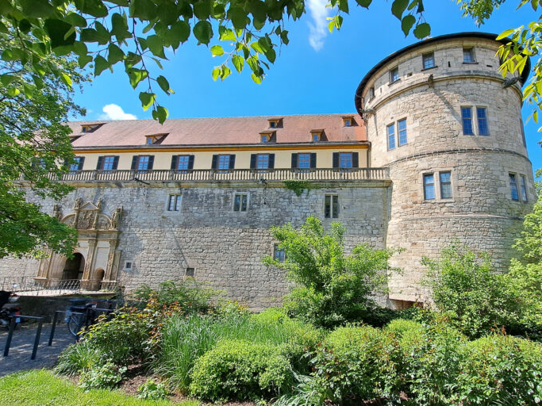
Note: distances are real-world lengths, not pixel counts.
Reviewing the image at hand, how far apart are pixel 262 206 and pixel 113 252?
955cm

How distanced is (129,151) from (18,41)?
63.8 ft

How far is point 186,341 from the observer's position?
19.6 feet

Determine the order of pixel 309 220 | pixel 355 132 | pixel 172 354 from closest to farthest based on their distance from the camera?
pixel 172 354 → pixel 309 220 → pixel 355 132

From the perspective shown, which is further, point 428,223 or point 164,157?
point 164,157

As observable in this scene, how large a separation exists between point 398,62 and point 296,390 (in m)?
17.5

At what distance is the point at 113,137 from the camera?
890 inches

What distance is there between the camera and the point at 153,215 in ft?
58.8

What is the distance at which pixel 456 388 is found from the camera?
15.2 ft

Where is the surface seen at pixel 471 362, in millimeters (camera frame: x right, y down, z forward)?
(3286, 2617, 4618)

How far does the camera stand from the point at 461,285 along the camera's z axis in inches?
322

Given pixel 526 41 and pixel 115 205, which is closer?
pixel 526 41

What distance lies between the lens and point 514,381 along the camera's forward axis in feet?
14.6

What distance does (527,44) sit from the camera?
3578 millimetres

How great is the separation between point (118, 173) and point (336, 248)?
16226 millimetres

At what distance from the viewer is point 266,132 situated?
19866mm

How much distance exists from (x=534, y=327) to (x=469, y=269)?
1900mm

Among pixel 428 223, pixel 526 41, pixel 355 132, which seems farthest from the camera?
pixel 355 132

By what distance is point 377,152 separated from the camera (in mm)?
17123

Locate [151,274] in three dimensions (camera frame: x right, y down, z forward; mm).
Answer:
(-7054, 4263, 16981)

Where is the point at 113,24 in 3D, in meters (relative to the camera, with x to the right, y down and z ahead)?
(-1.11, -1.25, 2.02)

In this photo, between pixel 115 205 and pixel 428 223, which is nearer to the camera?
pixel 428 223

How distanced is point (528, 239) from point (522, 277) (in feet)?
8.36
